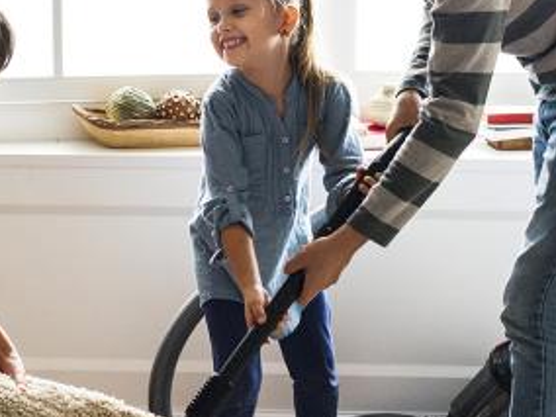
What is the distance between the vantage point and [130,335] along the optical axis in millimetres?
3738

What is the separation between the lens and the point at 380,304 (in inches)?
146

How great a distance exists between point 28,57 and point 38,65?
0.03 metres

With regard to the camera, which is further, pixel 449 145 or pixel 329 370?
pixel 329 370

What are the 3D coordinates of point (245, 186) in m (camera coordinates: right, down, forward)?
(-0.06, -0.04, 3.14)

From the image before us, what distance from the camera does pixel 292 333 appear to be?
10.8ft

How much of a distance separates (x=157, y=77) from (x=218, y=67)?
0.42 ft

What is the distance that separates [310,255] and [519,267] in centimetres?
46

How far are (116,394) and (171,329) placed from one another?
1.28 ft

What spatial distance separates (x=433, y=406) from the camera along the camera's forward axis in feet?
12.3

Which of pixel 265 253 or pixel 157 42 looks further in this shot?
pixel 157 42

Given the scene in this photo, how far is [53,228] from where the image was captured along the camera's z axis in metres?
3.70

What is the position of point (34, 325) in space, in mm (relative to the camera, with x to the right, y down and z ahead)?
(-496, 239, 3734)

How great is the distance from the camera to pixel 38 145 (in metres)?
3.79

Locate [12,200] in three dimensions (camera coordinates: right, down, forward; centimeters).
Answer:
(-53, -2, 368)

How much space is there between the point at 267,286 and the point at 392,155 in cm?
33

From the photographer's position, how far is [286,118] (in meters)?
3.16

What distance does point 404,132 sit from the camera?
3158 mm

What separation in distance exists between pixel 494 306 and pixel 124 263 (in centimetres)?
75

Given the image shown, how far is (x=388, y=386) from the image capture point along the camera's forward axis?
376cm
